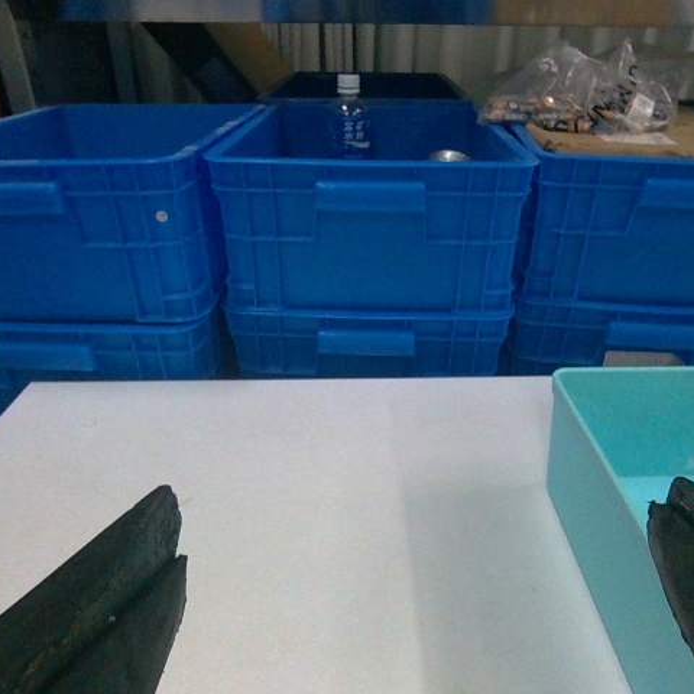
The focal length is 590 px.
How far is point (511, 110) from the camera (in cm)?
74.9
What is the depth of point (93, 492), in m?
0.46
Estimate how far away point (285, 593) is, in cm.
37.8
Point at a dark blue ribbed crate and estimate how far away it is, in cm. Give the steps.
Pixel: (629, 230)
Endpoints: (656, 304), (669, 160)
Size in pixels = √((669 - 656)² + (304 - 160)²) = 145 px
Real size ≈ 15.5 cm
Depth = focal length · real size / size in pixels = 590 · 15.5 / 145 = 63.1 cm
